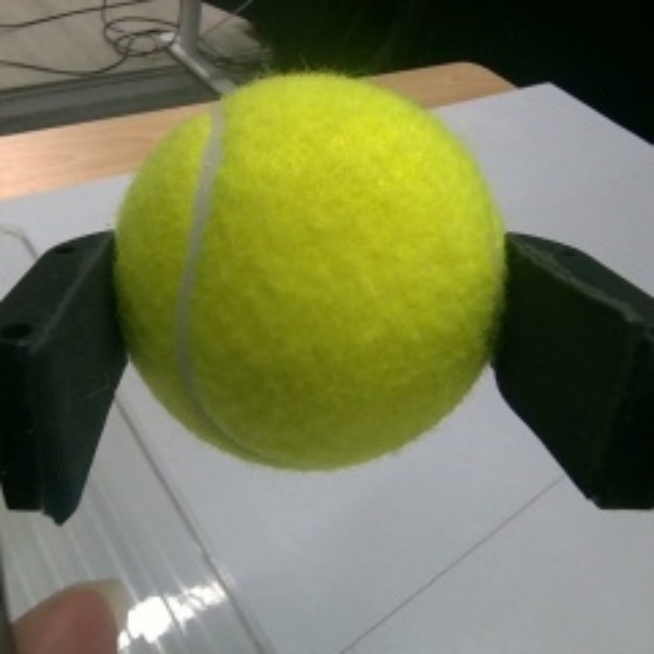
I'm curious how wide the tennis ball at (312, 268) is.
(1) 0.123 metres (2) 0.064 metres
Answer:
2
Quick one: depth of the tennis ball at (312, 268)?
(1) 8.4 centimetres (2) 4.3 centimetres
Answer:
1
